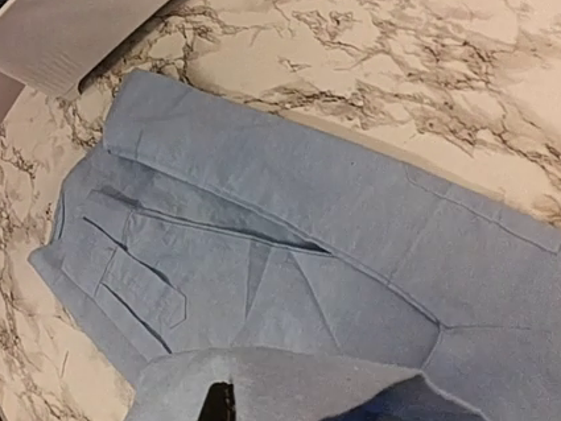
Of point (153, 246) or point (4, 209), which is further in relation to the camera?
point (4, 209)

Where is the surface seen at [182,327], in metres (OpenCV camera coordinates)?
(-0.077, 0.095, 0.353)

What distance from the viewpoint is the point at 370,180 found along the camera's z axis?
0.33 metres

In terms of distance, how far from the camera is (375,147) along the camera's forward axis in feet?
1.13

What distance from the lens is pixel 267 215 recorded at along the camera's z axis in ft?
1.13

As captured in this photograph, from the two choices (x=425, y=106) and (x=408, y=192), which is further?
(x=425, y=106)

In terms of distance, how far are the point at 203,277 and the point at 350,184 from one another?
0.14 meters

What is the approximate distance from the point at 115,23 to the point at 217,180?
0.26 m

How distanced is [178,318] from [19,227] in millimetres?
293

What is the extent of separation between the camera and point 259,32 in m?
0.44

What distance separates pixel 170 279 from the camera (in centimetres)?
37.3

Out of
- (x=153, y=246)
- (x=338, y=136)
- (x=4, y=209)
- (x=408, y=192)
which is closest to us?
(x=408, y=192)

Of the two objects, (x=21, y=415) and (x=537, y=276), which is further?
(x=21, y=415)

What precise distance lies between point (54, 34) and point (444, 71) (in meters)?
0.40

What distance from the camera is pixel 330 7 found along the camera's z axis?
1.335 feet

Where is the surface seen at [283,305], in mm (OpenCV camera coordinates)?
(3, 67, 320)

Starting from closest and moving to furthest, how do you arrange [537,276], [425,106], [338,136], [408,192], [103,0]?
[537,276] → [408,192] → [425,106] → [338,136] → [103,0]

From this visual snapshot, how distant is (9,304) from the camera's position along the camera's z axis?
1.540 feet

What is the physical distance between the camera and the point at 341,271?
31.0 cm

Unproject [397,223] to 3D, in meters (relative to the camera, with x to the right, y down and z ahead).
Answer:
(0.081, 0.010, 0.308)

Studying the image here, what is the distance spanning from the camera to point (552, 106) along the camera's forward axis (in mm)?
292

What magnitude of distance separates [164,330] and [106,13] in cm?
35.0

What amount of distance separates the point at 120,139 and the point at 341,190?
0.22m
